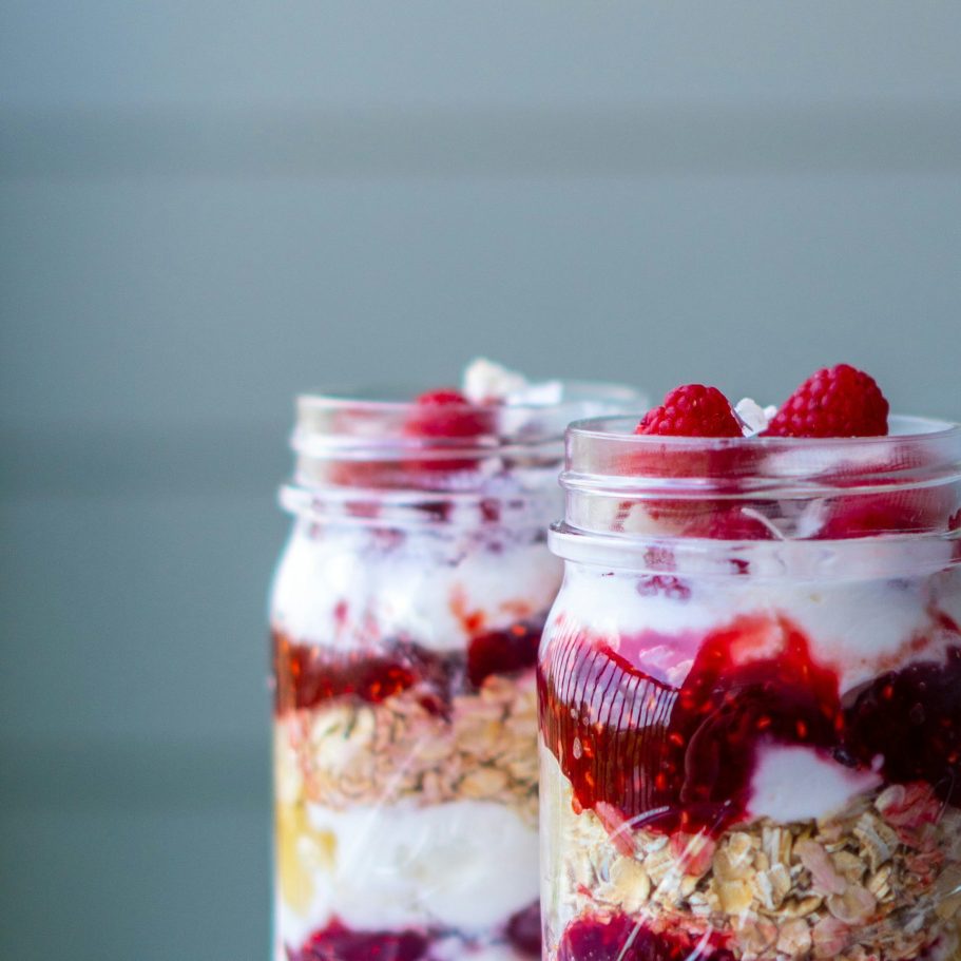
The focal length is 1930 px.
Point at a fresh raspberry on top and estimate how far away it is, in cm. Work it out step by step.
Location: (832, 406)
Edge pixels: (772, 418), (884, 398)
Apparent span = √((884 - 772)² + (418 - 398)²) = 114 px
Actual span ≈ 1.9 cm
Depth = focal length × actual span / apparent span = 1930 × 1.9 / 114 = 32.2 cm
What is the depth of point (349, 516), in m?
0.389
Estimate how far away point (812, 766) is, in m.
0.297
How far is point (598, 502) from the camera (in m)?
0.317
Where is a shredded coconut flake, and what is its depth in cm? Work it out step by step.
Location: (491, 381)
Edge pixels: (463, 380), (526, 383)
Apparent span = √((526 - 463)² + (383 - 380)²) = 63 px
Actual span ≈ 1.4 cm
Depth = focal length × actual span / apparent span = 1930 × 1.4 / 63 = 42.9 cm
